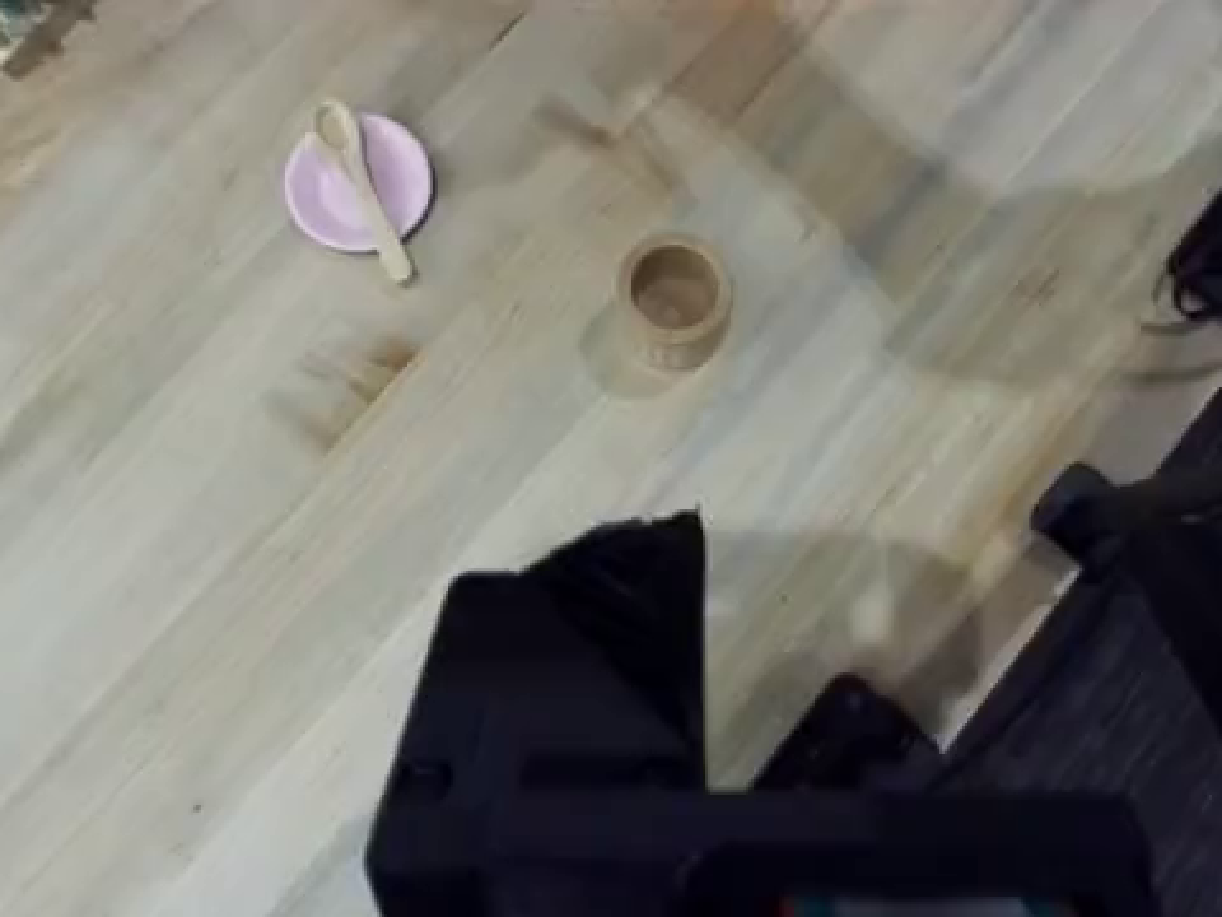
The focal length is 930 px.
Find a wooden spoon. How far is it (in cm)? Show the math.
Position in the image: (337, 123)
Endpoints: (323, 102), (411, 274)
Size in the image = √((411 - 323)² + (274 - 102)²) = 193 px
Real size ≈ 11.1 cm
Distance from the camera = focal length × real size / size in the image = 930 × 11.1 / 193 = 53.5 cm
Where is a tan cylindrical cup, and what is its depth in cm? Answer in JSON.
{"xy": [670, 281], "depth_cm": 48.4}
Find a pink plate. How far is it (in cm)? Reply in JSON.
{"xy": [319, 192], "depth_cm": 51.2}
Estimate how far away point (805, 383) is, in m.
0.52
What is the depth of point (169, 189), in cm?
51.2
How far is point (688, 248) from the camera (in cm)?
46.5
